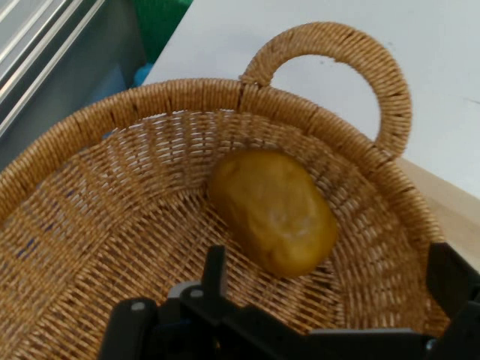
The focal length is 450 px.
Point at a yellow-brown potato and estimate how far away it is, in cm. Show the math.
Pixel: (274, 211)
Edges: (233, 153), (316, 266)
Size in pixels = sqrt((316 - 233)^2 + (266 - 153)^2) = 140 px
Actual size: about 8.8 cm
Depth = focal length * actual size / size in pixels = 450 * 8.8 / 140 = 28.3 cm
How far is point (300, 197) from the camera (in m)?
0.273
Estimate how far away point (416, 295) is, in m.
0.259
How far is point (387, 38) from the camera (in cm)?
44.0
